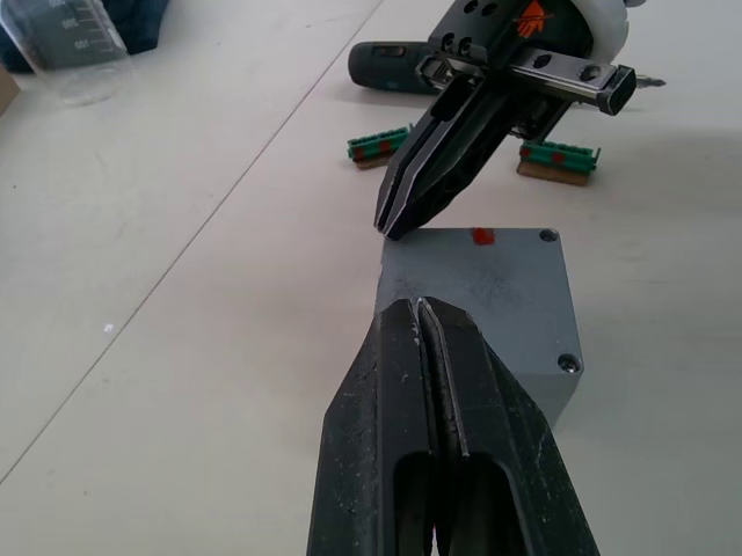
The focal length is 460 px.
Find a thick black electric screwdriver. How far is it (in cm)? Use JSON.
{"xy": [388, 65], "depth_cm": 34.2}
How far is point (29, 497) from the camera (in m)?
0.202
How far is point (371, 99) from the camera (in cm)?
36.4
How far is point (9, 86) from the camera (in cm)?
42.9
